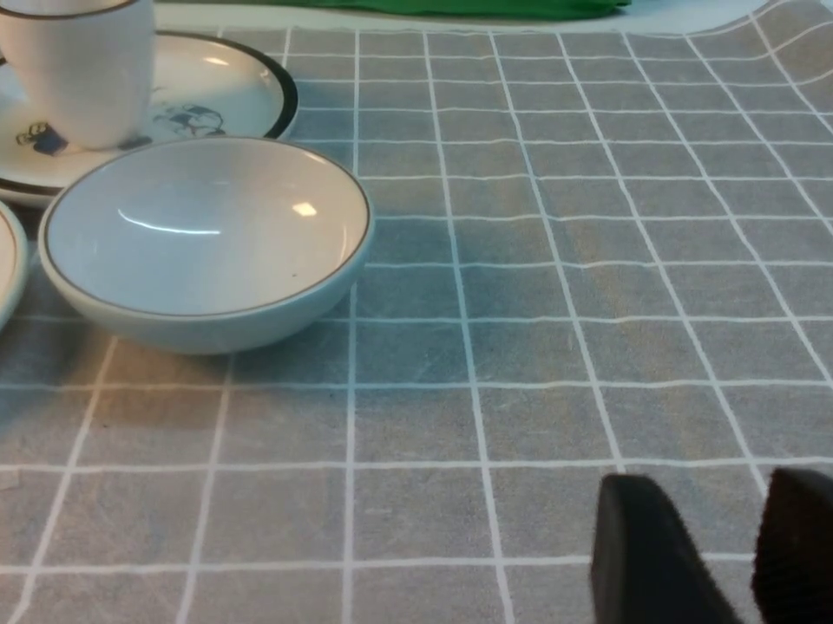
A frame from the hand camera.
- Distance (the cup at 75,44, the bowl at 206,237) (cm): 11.2
- the bowl at 206,237 width (cm): 12.4
- nearer the camera, the bowl at 206,237 or the plate at 226,92: bowl
